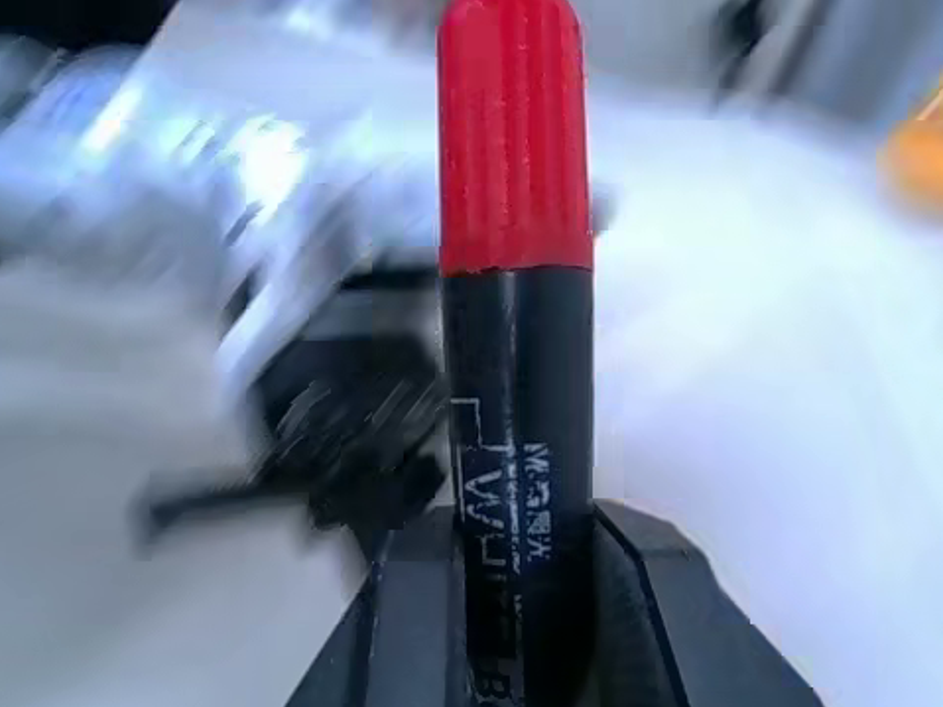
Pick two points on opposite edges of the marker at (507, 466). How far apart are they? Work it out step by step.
Real size ≈ 1.6 cm
Edges: (453, 468), (591, 465)
Size in pixels = √((591 - 453)² + (468 - 465)²) = 138 px
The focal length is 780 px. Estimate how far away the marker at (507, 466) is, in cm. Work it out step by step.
Distance from the camera = focal length · real size / size in pixels = 780 · 1.6 / 138 = 9.0 cm
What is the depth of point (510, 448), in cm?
8.9
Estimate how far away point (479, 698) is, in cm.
9.1
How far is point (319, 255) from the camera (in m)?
0.20
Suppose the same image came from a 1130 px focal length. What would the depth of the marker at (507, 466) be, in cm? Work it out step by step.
Distance from the camera = focal length · real size / size in pixels = 1130 · 1.6 / 138 = 13.1 cm
